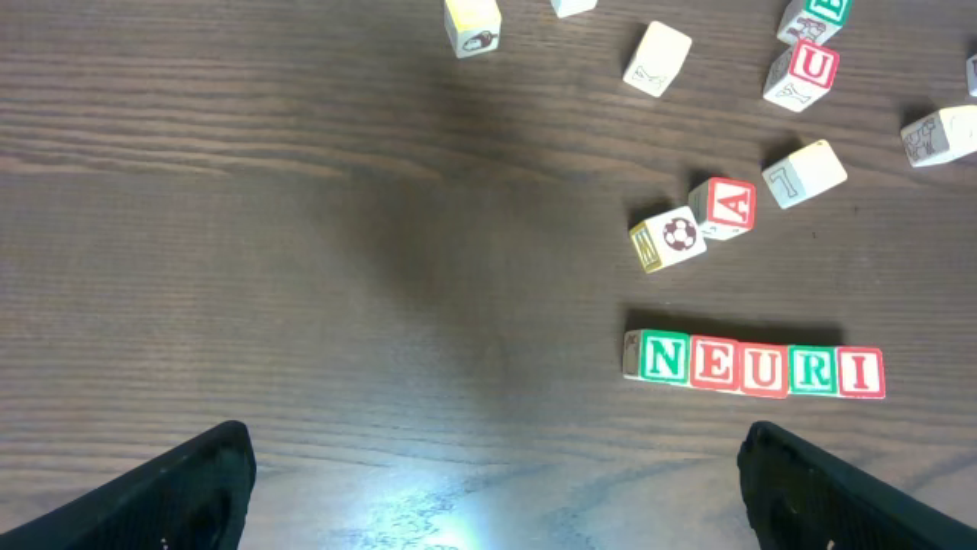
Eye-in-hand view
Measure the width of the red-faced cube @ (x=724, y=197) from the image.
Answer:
1.4 inches.
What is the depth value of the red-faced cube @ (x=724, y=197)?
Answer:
12.0 inches.
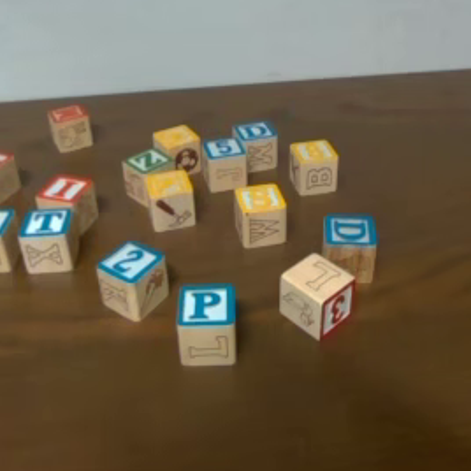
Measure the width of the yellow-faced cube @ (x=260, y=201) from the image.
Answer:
1.3 inches.
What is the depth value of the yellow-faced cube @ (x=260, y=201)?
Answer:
15.0 inches.
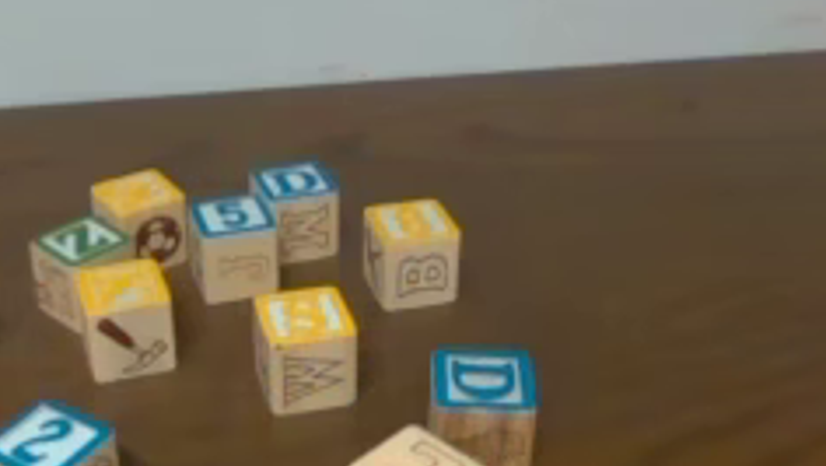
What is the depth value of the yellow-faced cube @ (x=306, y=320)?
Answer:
15.0 inches.
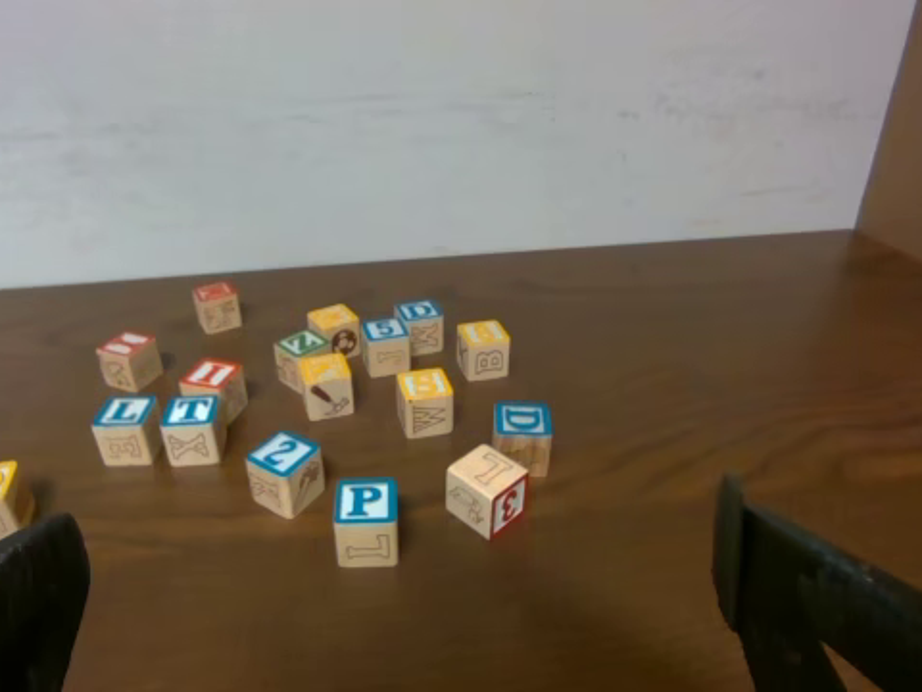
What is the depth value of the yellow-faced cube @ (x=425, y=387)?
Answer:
14.8 inches.
